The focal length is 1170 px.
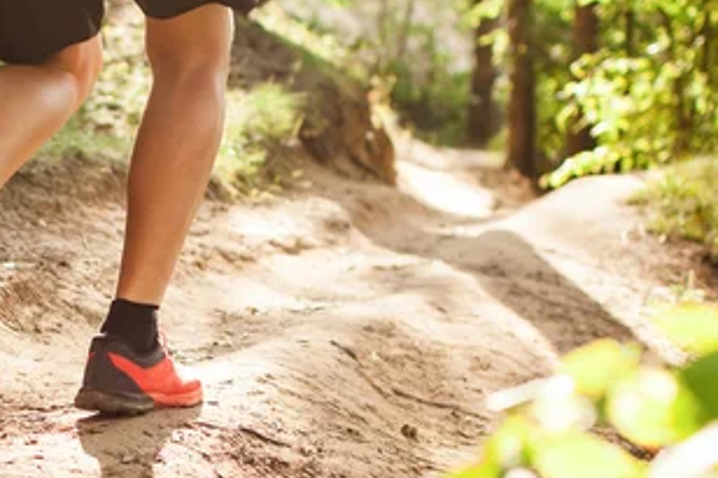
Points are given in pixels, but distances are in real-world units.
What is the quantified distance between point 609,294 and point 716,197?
1.17 m

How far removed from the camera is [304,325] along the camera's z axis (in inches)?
136

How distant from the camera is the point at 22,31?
7.61 feet

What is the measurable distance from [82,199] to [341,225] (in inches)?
77.5

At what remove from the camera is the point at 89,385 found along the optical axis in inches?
89.6

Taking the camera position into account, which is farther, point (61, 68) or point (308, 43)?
point (308, 43)

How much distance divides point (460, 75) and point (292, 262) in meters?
22.6

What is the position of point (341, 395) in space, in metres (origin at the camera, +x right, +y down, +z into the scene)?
(-0.04, 0.37, 2.81)

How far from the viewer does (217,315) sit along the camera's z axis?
386 centimetres

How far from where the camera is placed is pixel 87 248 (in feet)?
13.3

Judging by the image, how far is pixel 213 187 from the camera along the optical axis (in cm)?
557

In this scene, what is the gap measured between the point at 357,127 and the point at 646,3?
3.62 m

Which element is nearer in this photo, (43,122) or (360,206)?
(43,122)

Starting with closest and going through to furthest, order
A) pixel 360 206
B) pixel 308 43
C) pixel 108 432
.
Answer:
pixel 108 432 → pixel 360 206 → pixel 308 43

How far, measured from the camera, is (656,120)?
9.01 metres

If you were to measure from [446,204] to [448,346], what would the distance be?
688 centimetres

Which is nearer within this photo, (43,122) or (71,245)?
(43,122)

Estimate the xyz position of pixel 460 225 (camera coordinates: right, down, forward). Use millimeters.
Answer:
(651, -93, 7727)

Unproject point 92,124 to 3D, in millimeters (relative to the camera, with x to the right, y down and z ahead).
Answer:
(-1278, -547, 5520)

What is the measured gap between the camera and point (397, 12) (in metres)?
28.9

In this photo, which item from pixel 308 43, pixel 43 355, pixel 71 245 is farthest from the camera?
pixel 308 43

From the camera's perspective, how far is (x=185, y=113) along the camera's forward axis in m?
2.33

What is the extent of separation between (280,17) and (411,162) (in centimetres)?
403
